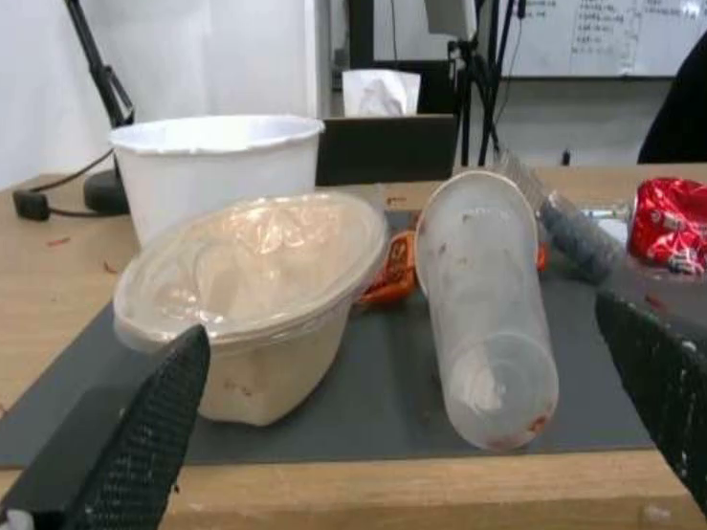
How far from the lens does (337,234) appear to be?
0.335m

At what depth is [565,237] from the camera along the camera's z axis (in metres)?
0.414

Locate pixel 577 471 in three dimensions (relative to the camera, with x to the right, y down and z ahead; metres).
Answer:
(0.109, 0.076, 0.223)

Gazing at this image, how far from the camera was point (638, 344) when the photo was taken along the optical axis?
0.100 meters

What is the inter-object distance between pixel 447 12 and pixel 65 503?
4.857 feet

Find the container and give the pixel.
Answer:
(255,289)

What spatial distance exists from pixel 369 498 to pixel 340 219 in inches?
6.74

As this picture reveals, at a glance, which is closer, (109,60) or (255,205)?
(255,205)

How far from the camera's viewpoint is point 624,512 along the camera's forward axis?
21.0 cm

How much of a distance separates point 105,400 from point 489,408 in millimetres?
180

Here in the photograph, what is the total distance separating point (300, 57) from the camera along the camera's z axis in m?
0.754

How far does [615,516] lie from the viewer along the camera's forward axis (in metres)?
0.210

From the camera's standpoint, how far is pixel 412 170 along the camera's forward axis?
741mm

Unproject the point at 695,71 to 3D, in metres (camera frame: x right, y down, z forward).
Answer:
(1.248, -0.531, 1.685)

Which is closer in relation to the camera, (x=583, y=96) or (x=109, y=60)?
(x=109, y=60)

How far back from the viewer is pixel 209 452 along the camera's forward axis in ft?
0.791

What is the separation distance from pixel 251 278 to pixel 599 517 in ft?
0.755

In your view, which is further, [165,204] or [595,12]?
[595,12]
